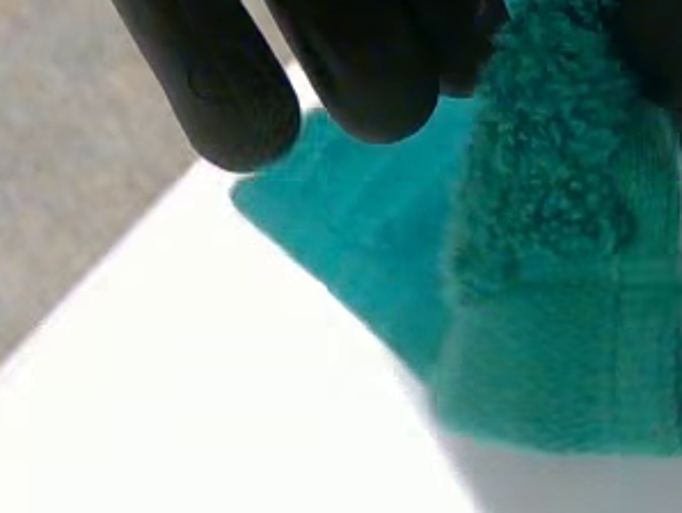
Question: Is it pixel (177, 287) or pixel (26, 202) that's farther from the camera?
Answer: pixel (26, 202)

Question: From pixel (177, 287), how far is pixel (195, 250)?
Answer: 2.6 cm

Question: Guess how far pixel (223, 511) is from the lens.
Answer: 26.3 cm

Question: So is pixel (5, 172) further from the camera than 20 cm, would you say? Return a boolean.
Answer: true

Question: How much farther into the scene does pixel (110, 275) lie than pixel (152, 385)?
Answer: 18.1 cm

